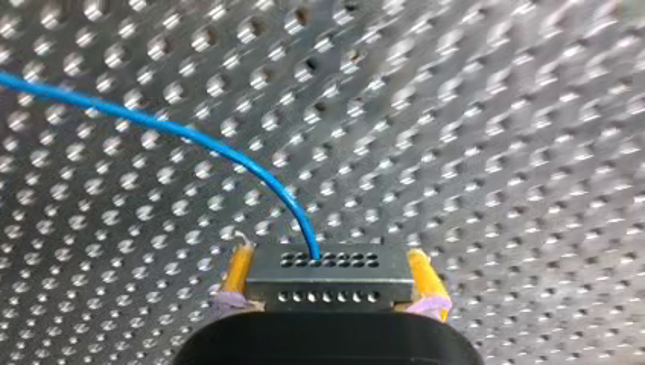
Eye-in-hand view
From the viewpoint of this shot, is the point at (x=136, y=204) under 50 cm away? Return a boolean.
True
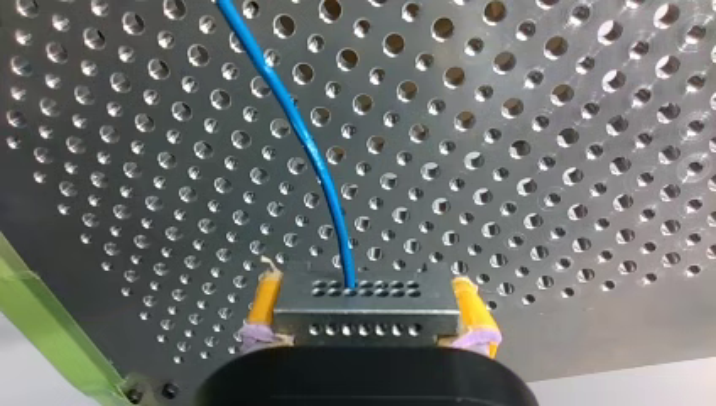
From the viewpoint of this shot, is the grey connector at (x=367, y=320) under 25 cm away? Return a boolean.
True
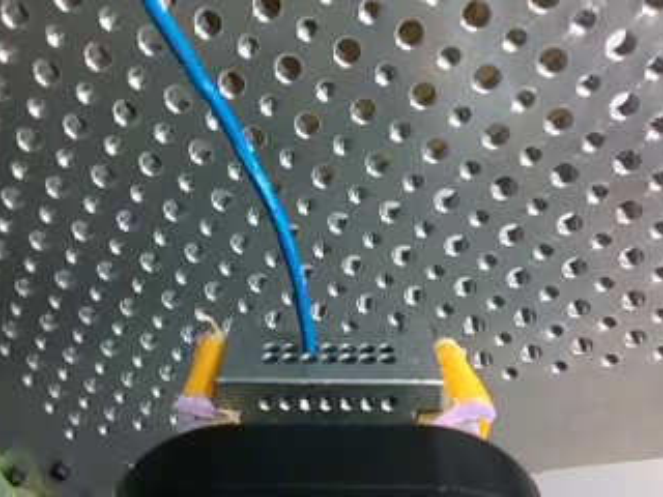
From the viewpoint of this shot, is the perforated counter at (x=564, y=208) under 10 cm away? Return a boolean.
False
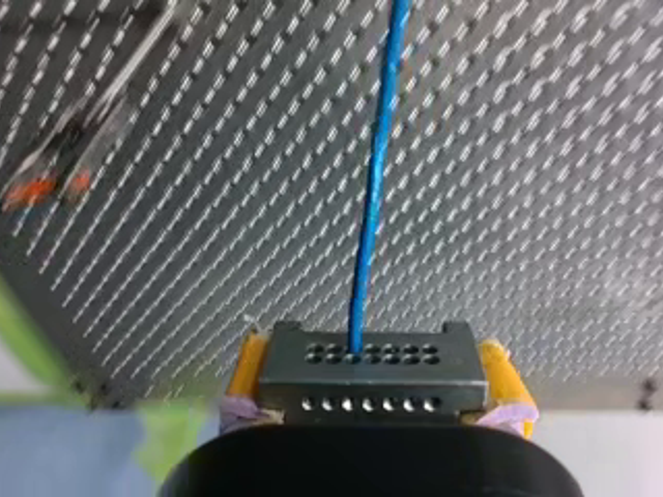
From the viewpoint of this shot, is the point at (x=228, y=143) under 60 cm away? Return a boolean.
True
